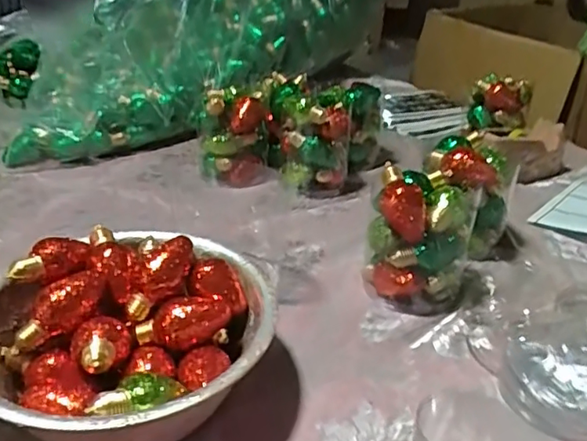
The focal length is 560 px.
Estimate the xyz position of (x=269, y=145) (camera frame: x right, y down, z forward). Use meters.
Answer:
(-0.046, -0.143, 1.071)

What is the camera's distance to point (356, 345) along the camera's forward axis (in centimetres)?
64.6

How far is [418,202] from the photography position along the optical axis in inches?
26.24

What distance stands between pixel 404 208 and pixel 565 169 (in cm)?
66.4

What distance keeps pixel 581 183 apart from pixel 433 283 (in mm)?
573

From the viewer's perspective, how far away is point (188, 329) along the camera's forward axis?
54.3 cm

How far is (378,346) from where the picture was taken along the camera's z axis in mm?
650

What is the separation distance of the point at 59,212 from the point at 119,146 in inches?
11.21

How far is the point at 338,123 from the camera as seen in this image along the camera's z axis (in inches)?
38.62

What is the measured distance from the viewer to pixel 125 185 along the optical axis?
101.6 cm

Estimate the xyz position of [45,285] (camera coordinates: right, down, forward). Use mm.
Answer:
(-244, 64, 552)

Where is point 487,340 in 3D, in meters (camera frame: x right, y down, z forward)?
(0.228, 0.142, 0.659)

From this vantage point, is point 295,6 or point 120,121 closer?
point 120,121

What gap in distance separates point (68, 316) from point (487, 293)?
520 mm

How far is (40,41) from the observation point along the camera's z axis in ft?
4.572

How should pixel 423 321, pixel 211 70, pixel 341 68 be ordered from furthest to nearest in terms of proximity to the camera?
pixel 341 68, pixel 211 70, pixel 423 321

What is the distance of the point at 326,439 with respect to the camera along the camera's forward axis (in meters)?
0.529

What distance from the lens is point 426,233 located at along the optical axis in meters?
0.674

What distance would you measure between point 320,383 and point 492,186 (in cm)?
38.6

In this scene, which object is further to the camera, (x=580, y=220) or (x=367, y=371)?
(x=580, y=220)

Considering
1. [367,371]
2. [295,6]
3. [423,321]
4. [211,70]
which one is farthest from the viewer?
[295,6]

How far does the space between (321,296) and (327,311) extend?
39 mm

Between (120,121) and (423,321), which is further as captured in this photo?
(120,121)
